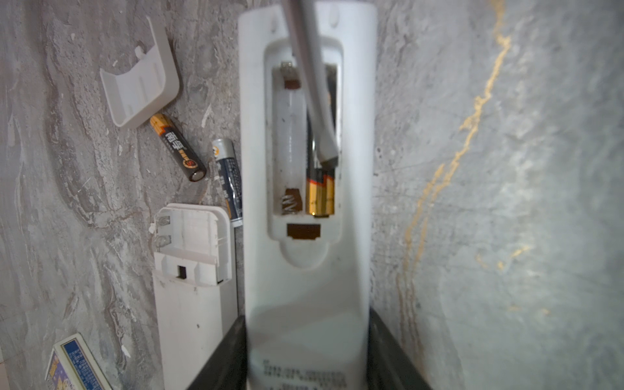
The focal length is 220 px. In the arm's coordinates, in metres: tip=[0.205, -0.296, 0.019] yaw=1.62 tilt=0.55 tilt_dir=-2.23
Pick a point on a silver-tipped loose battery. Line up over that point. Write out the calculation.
Silver-tipped loose battery: pixel (229, 175)
Going straight down, the gripper lands at: (303, 328)
Gap right in the image ≈ -0.042 m
Gap up in the image ≈ 0.061 m
Image right, in the arm's axes = (cos(yaw), sin(yaw)) = (cos(1.62), sin(1.62)) = (-0.049, 0.999)
Image up, in the arm's axes = (-sin(yaw), cos(yaw)) = (-0.999, -0.049)
Move = gap right × image right + gap up × image up = -0.042 × (-0.049, 0.999) + 0.061 × (-0.999, -0.049) = (-0.059, -0.045) m
New position = tip + move = (0.205, -0.296) + (-0.059, -0.045) = (0.146, -0.341) m
Length of the move = √((-0.059)² + (-0.045)²) = 0.074 m
Already lined up (within 0.02 m)? 0.074 ≥ 0.02, so no
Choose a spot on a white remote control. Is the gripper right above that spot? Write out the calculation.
White remote control: pixel (305, 287)
Going straight down, the gripper lands at: (303, 328)
Gap right in the image ≈ 0.007 m
Gap up in the image ≈ 0.025 m
Image right, in the arm's axes = (cos(yaw), sin(yaw)) = (cos(1.62), sin(1.62)) = (-0.049, 0.999)
Image up, in the arm's axes = (-sin(yaw), cos(yaw)) = (-0.999, -0.049)
Move = gap right × image right + gap up × image up = 0.007 × (-0.049, 0.999) + 0.025 × (-0.999, -0.049) = (-0.025, 0.006) m
New position = tip + move = (0.205, -0.296) + (-0.025, 0.006) = (0.180, -0.290) m
Length of the move = √((-0.025)² + 0.006²) = 0.026 m
Lined up (within 0.02 m)? 0.026 ≥ 0.02, so no
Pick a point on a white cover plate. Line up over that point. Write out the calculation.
White cover plate: pixel (140, 77)
Going straight down, the gripper lands at: (303, 328)
Gap right in the image ≈ -0.116 m
Gap up in the image ≈ 0.119 m
Image right, in the arm's axes = (cos(yaw), sin(yaw)) = (cos(1.62), sin(1.62)) = (-0.049, 0.999)
Image up, in the arm's axes = (-sin(yaw), cos(yaw)) = (-0.999, -0.049)
Move = gap right × image right + gap up × image up = -0.116 × (-0.049, 0.999) + 0.119 × (-0.999, -0.049) = (-0.113, -0.122) m
New position = tip + move = (0.205, -0.296) + (-0.113, -0.122) = (0.092, -0.418) m
Length of the move = √((-0.113)² + (-0.122)²) = 0.166 m
Already lined up (within 0.02 m)? 0.166 ≥ 0.02, so no
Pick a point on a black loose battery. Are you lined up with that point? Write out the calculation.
Black loose battery: pixel (177, 146)
Going straight down, the gripper lands at: (303, 328)
Gap right in the image ≈ -0.077 m
Gap up in the image ≈ 0.076 m
Image right, in the arm's axes = (cos(yaw), sin(yaw)) = (cos(1.62), sin(1.62)) = (-0.049, 0.999)
Image up, in the arm's axes = (-sin(yaw), cos(yaw)) = (-0.999, -0.049)
Move = gap right × image right + gap up × image up = -0.077 × (-0.049, 0.999) + 0.076 × (-0.999, -0.049) = (-0.072, -0.081) m
New position = tip + move = (0.205, -0.296) + (-0.072, -0.081) = (0.133, -0.377) m
Length of the move = √((-0.072)² + (-0.081)²) = 0.108 m
Lined up (within 0.02 m)? 0.108 ≥ 0.02, so no
